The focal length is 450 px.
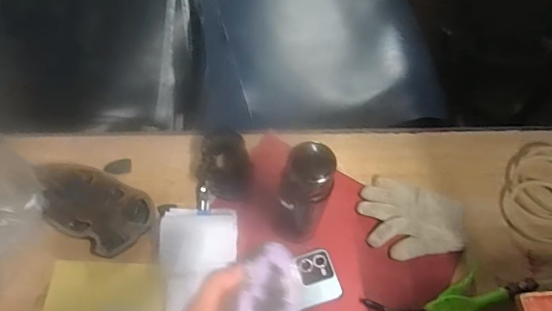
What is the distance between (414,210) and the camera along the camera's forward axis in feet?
2.58

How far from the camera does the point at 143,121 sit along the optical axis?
4.193ft

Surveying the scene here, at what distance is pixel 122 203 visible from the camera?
751mm

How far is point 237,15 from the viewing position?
1342mm

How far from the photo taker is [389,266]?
0.74 m

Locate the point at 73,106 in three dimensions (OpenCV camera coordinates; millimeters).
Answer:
(-585, -140, 1308)

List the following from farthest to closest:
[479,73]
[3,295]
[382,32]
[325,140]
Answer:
[479,73] > [382,32] > [325,140] > [3,295]

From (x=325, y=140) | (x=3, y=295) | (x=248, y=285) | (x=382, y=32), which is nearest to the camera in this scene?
(x=248, y=285)

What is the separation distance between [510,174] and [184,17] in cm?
105.3

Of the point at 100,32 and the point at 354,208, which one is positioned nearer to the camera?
the point at 354,208

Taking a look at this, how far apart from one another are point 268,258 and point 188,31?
3.790 ft

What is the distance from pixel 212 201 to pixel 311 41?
687mm

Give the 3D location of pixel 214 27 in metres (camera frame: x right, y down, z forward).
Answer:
(-0.182, -0.377, 1.330)

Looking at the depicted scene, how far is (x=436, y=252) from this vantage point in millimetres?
754

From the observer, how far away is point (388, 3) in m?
1.39

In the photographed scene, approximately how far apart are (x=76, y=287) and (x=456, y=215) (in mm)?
631

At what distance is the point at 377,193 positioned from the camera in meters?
0.80

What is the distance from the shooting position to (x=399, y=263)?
749mm

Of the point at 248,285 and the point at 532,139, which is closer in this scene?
the point at 248,285

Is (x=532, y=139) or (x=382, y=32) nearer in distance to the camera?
(x=532, y=139)

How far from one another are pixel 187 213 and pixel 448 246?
44.1 centimetres

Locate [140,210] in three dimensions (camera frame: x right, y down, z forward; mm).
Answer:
(-225, 92, 752)

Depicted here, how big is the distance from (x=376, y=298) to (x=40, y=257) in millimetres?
538
